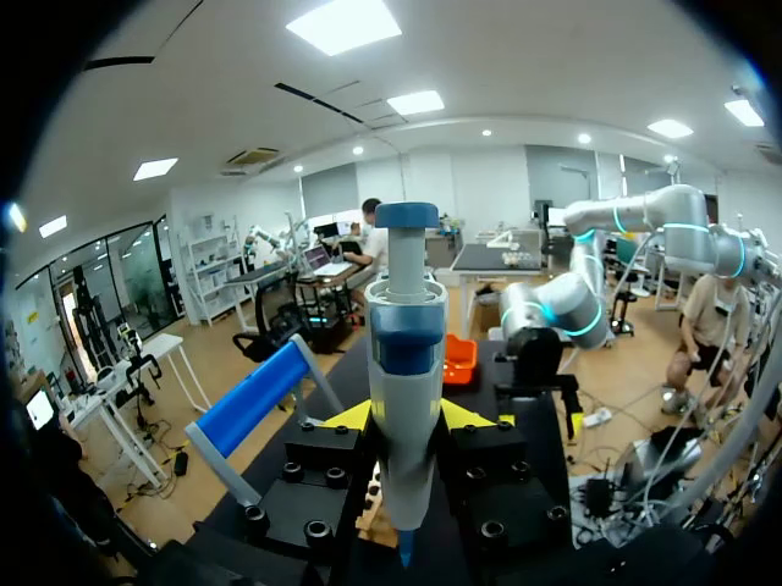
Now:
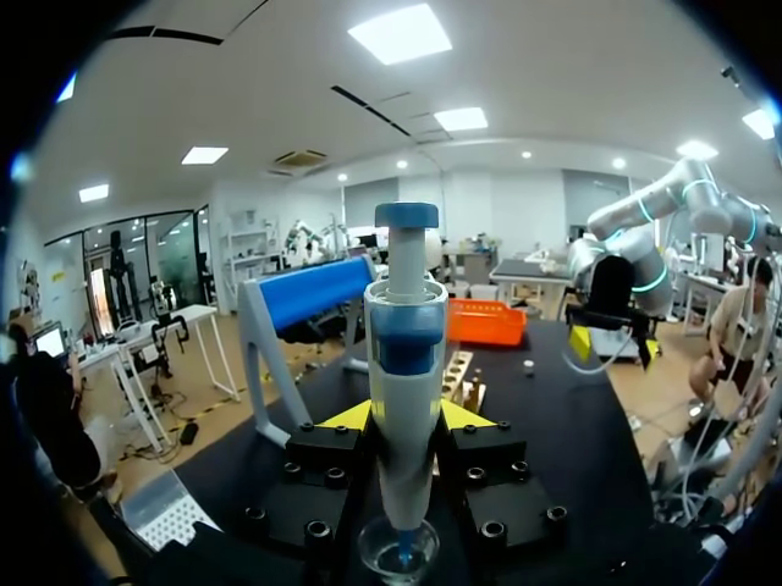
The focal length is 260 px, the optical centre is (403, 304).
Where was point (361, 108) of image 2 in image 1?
[308, 101]
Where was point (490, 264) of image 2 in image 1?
[453, 247]
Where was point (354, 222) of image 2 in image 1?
[315, 211]
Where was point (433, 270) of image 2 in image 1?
hidden
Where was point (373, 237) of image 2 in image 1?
[334, 225]
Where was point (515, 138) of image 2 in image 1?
[474, 117]
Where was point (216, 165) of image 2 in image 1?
[169, 175]
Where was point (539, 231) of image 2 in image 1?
[502, 208]
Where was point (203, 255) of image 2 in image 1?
[167, 264]
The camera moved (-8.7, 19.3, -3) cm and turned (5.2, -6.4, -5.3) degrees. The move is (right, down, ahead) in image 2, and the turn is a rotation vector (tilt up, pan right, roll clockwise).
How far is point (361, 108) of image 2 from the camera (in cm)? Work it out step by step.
Same point in image 1: (308, 101)
Lens distortion: too large to triangulate
Depth ≈ 231.4 cm
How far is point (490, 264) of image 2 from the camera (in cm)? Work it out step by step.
Same point in image 1: (453, 247)
Lens distortion: small
Corrected for the turn = (453, 247) rotated by (-5.2, 6.4, 5.3) degrees = (487, 276)
Shift in y = 276 − 264 = 12 px
Pixels from centre = 276 − 304 = -28 px
Depth = (focal length × move down − pixels from centre × move ahead) / shift = (260 × 19.3 − (-28) × (-3)) / 12 = (5018 − 84) / 12 = 4934 / 12 = 411.2 cm
